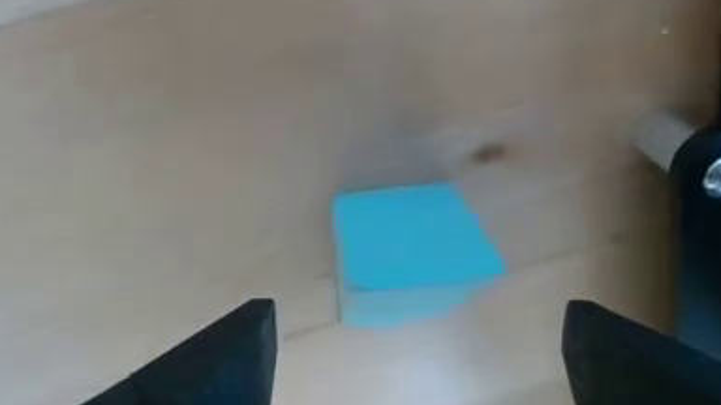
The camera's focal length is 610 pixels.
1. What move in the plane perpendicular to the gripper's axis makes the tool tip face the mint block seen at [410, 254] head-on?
0.3 centimetres left and 0.4 centimetres up
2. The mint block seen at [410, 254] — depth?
12.7 centimetres
